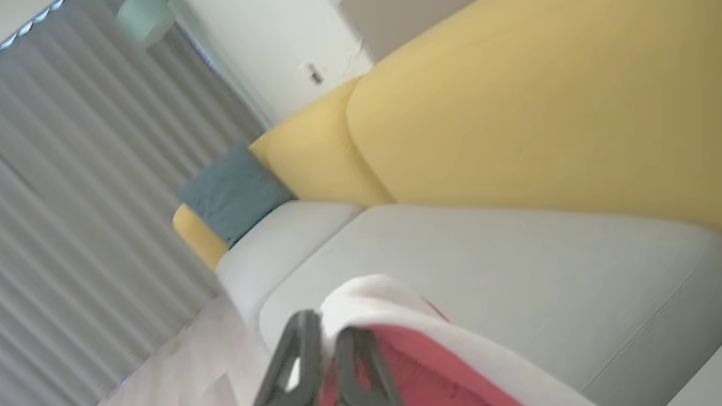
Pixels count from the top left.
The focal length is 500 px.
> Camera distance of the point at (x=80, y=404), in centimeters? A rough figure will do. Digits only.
317
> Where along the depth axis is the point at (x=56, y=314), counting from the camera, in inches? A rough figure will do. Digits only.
124
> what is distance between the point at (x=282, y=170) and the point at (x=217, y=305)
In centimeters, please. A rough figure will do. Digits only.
130
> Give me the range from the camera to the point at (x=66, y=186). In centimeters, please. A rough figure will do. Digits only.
320
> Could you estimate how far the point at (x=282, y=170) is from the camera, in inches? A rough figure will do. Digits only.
101
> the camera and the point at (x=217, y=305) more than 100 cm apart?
yes
